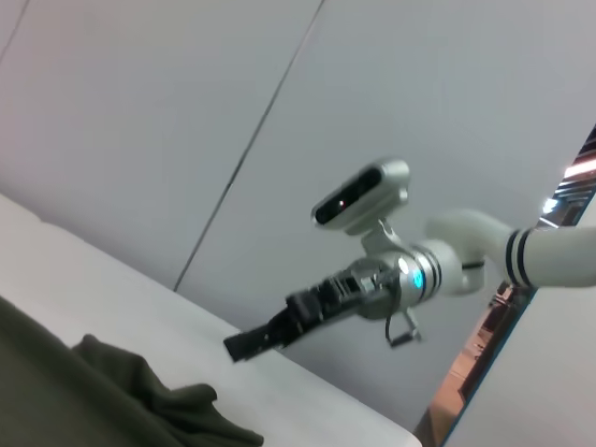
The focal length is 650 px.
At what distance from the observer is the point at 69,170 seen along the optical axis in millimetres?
904

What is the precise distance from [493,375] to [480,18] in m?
1.648

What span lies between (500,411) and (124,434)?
1.994m

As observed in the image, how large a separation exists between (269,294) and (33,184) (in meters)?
0.364

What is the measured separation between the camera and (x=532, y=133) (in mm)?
818

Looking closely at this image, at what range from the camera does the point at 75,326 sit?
60.5cm

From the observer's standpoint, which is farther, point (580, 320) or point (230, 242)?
point (580, 320)

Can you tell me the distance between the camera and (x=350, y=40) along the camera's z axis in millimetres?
839

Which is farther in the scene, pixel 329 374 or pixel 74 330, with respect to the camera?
pixel 329 374

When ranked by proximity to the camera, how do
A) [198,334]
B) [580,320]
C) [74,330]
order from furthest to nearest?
[580,320]
[198,334]
[74,330]

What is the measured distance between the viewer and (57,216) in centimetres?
91.0

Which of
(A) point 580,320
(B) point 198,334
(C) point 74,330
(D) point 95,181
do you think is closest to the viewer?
(C) point 74,330

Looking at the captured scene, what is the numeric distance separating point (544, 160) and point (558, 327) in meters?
1.525

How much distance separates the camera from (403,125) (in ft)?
2.744

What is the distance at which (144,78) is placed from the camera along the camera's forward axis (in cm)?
88.0

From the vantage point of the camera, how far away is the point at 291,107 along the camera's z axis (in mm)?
854

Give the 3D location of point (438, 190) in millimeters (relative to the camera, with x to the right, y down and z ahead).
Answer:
(178, -41, 836)

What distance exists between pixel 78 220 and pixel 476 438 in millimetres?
1757

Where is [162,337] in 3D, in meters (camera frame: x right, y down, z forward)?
(-0.143, 0.121, 0.688)

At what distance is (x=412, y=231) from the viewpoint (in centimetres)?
84.3

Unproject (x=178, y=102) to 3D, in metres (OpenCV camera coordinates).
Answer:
(-0.159, -0.161, 0.875)

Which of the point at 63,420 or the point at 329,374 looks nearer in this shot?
the point at 63,420

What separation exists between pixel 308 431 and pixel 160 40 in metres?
0.539
